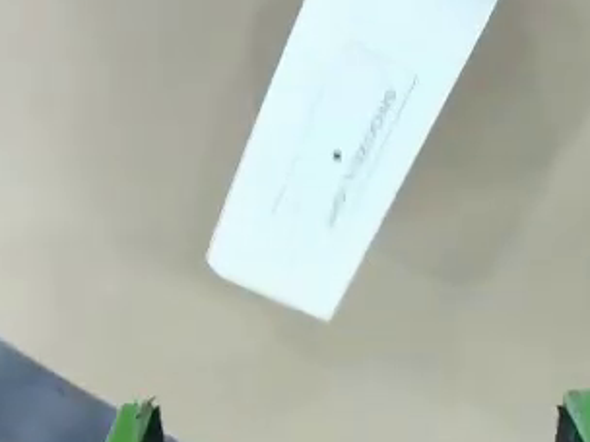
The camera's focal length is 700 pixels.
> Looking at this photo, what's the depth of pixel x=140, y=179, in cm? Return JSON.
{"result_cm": 32.3}
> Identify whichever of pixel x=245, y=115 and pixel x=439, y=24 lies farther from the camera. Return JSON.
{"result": "pixel x=245, y=115"}
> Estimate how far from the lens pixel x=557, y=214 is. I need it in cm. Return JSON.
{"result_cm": 26.9}
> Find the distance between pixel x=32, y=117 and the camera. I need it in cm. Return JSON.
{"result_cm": 32.5}
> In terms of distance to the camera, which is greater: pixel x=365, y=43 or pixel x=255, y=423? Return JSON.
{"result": "pixel x=255, y=423"}
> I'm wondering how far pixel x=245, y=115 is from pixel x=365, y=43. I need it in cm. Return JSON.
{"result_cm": 11.0}
